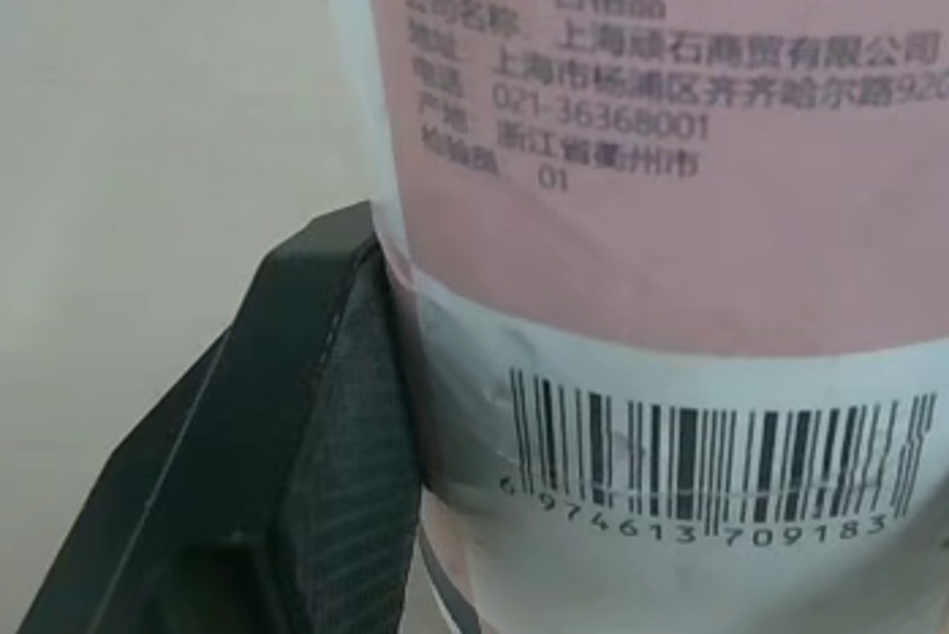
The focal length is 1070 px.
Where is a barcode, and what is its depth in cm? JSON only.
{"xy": [613, 453], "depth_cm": 6.6}
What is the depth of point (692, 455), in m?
0.065
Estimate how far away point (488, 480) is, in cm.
7.3
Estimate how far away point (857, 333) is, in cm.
6.0
